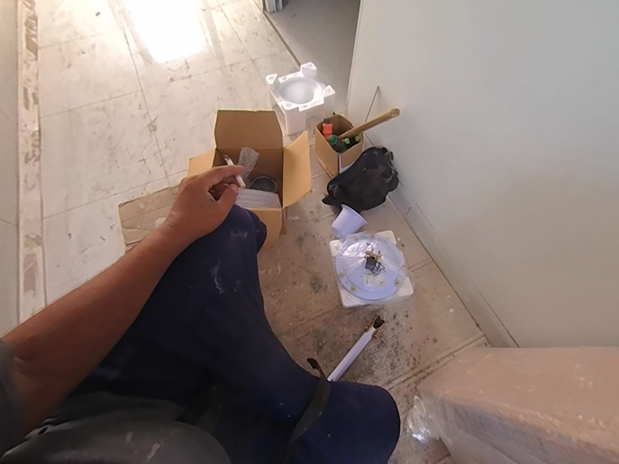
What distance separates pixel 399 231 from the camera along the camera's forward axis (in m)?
0.866

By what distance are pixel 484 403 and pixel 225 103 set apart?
1.231 metres

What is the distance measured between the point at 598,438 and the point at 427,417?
1.373ft

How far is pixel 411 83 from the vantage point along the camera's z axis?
70.0cm

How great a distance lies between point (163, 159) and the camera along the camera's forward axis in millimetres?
1014

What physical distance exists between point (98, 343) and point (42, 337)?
5.4 cm

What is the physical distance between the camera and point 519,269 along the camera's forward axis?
24.45 inches

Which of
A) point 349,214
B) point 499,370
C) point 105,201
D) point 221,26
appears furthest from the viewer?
point 221,26

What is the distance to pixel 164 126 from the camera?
1.070 m

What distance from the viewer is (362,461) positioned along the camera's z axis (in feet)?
1.459

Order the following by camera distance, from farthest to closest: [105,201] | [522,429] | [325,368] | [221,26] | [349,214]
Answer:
[221,26]
[105,201]
[349,214]
[325,368]
[522,429]

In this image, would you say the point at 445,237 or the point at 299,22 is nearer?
the point at 445,237

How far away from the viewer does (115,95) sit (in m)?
1.143

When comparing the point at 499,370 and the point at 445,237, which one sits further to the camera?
the point at 445,237

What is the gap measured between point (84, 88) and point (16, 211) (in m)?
0.602

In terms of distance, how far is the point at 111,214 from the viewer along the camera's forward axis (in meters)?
0.900

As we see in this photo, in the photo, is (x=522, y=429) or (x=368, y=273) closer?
(x=522, y=429)

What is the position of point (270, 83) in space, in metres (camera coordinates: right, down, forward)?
(-0.142, -0.541, 0.984)

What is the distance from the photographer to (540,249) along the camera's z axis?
0.587 m

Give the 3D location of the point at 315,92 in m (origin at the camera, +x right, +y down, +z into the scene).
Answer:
(0.024, -0.528, 1.024)

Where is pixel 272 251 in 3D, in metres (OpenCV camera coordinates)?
(-0.114, 0.061, 0.843)

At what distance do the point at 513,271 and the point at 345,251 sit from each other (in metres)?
0.402

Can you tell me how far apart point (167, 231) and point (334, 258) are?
503 millimetres
